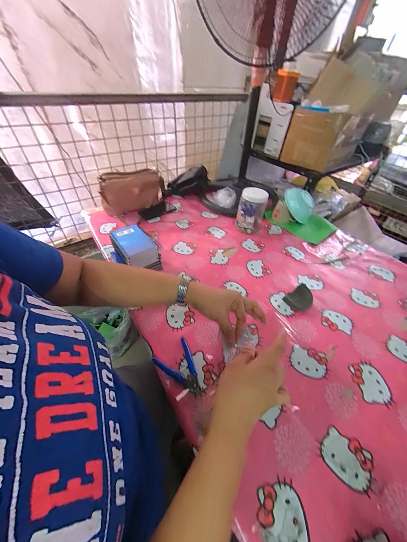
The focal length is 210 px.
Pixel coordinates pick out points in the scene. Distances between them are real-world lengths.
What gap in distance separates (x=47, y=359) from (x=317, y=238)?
0.93 m

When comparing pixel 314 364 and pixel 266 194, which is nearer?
pixel 314 364

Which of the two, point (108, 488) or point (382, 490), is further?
point (382, 490)

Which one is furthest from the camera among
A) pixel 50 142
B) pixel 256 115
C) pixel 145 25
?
pixel 145 25

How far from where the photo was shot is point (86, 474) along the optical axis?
0.15 metres

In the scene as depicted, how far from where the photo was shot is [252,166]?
142.8 centimetres

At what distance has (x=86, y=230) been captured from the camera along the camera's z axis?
3.106ft

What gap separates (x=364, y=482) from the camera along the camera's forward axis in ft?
1.10

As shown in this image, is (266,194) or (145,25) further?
(145,25)

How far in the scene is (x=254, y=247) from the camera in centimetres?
77.5

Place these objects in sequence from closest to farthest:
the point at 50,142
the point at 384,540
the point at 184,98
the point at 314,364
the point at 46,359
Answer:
the point at 46,359
the point at 384,540
the point at 314,364
the point at 50,142
the point at 184,98

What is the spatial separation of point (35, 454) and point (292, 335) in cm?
51.5

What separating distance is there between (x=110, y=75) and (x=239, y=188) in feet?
3.67

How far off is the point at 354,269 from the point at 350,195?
0.98 meters

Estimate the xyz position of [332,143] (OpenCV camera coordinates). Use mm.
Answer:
(516, -511, 823)

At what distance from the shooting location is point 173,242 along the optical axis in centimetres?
78.5

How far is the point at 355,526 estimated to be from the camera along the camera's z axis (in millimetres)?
303

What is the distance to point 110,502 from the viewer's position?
160 mm

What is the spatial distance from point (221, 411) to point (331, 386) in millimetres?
320

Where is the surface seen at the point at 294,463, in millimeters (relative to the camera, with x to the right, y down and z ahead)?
(157, 330, 352)

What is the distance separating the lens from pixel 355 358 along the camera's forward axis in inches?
19.15

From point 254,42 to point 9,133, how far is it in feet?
3.99

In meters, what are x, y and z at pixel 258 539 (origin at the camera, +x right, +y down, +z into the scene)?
(0.079, 0.382, 0.292)
